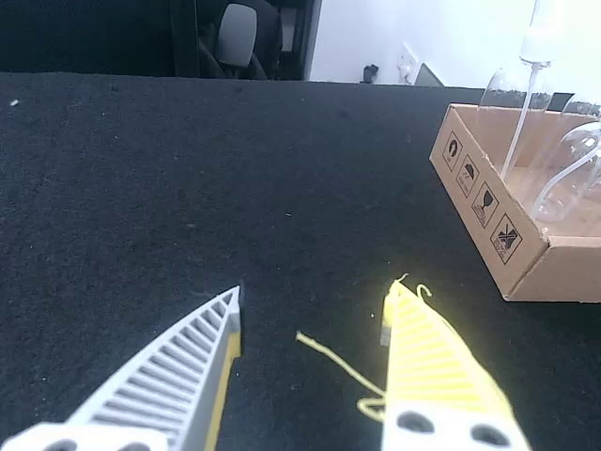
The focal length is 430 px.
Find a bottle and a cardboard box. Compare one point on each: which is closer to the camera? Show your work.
Bottle: at (516, 99), depth ≈ 31.8 cm
Cardboard box: at (532, 265), depth ≈ 25.4 cm
Depths: 25.4 < 31.8
Answer: cardboard box
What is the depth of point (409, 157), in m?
0.392
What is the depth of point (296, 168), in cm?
36.1
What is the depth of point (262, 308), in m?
0.257
